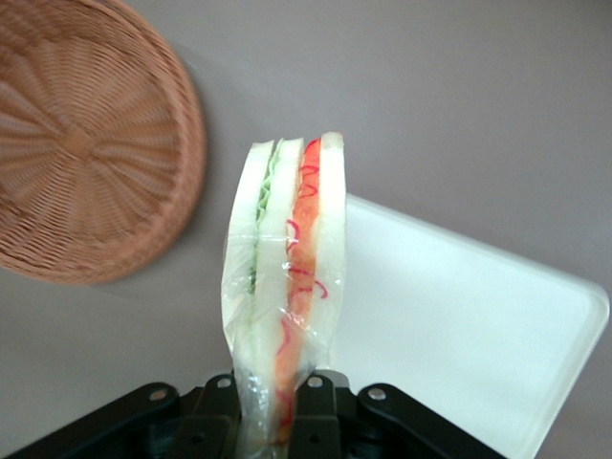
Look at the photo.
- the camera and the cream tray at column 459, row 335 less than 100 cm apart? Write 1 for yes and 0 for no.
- 1
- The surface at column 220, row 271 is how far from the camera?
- Around 44 cm
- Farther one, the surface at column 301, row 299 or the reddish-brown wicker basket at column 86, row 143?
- The reddish-brown wicker basket at column 86, row 143
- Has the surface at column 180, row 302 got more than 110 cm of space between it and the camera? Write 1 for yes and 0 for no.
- 0
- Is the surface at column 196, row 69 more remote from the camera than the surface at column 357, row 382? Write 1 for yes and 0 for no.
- 0
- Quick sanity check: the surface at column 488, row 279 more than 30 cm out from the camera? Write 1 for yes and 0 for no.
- 1
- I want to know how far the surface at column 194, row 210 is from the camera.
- Around 43 cm
